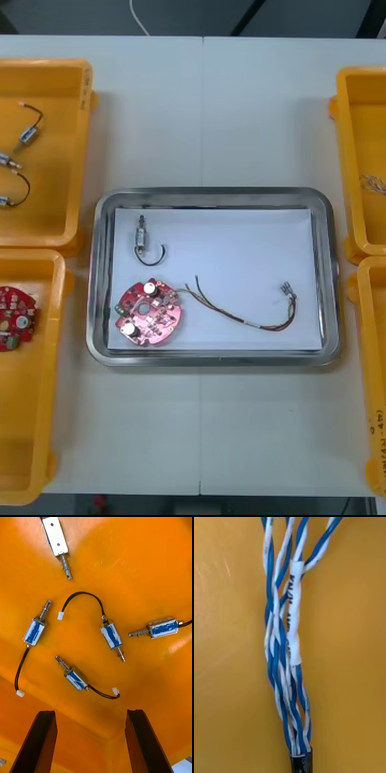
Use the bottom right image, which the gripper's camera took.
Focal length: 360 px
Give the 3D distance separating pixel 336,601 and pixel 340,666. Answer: ~16 millimeters.
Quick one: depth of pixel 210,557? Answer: ~79 millimeters.
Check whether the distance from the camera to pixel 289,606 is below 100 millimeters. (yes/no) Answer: Yes.
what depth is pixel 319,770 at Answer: ~96 millimeters.
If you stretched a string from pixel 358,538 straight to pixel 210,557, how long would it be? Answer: ~32 millimeters.
